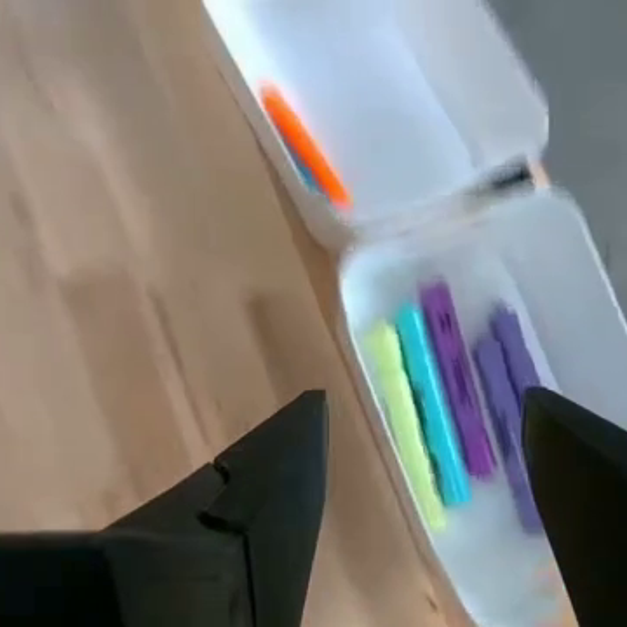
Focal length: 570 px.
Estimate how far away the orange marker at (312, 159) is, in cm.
35.7
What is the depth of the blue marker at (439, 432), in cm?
33.2
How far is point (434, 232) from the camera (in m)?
0.308
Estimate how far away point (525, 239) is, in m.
0.337
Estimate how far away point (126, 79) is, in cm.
34.0
